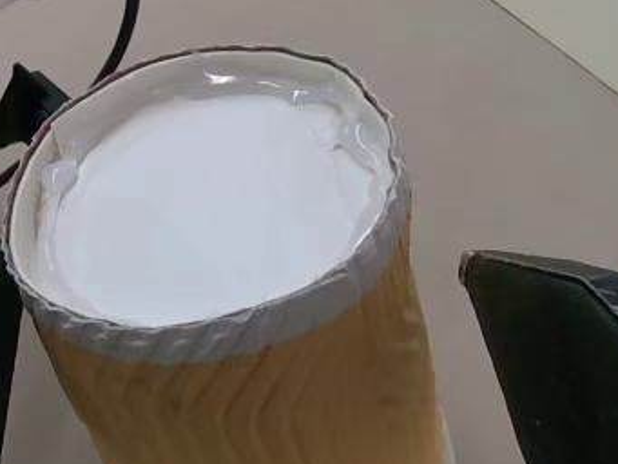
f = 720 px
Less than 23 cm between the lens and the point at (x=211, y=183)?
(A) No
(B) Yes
B
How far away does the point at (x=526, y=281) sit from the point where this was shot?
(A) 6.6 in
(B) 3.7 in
B
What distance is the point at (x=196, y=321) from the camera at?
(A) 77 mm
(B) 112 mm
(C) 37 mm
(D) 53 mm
A
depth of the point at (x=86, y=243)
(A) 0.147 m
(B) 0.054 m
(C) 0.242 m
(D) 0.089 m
D
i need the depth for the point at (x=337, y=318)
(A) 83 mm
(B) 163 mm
A
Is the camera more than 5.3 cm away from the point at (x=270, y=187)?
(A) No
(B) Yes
B
